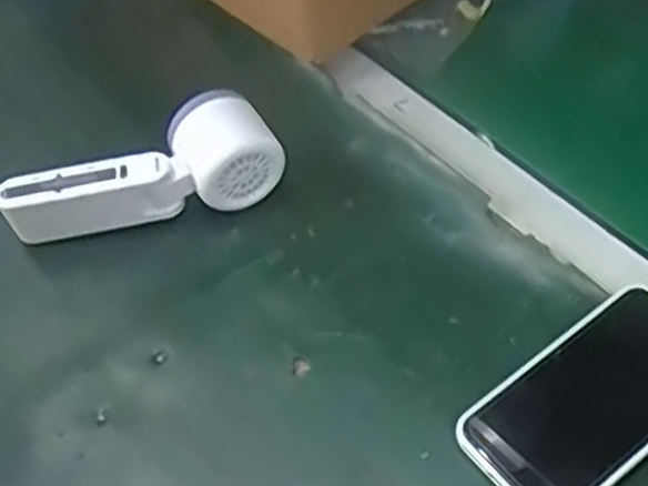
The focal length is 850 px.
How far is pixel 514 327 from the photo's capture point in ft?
1.564

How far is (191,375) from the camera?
0.474 meters

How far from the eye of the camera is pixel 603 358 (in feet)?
1.488

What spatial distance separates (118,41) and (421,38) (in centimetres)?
30.3

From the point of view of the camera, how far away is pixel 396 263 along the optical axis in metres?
0.513

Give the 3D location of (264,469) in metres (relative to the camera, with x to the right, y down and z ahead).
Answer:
(-0.031, 0.118, 0.439)

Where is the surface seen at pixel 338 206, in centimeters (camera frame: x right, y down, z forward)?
(1.0, -2.3, 54.4)

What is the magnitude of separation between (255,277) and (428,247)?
0.106 metres

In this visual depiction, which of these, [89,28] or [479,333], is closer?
[479,333]

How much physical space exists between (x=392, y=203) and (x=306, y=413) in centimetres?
15.3

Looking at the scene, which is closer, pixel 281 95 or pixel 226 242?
pixel 226 242

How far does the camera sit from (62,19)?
72.7 centimetres

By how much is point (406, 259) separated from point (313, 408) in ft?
0.369

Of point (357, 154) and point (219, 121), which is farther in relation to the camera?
point (357, 154)

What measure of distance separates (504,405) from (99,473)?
0.214 meters

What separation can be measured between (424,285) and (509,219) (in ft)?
0.236

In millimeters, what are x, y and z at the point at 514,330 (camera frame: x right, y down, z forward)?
(107, 49, 476)

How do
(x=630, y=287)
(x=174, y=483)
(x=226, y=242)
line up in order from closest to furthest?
(x=174, y=483) → (x=630, y=287) → (x=226, y=242)

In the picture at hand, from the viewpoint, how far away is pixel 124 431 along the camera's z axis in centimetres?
45.5

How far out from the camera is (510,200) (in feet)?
1.755

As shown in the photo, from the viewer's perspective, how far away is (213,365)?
18.78 inches

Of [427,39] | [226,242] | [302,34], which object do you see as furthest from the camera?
[427,39]

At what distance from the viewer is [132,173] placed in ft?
1.668
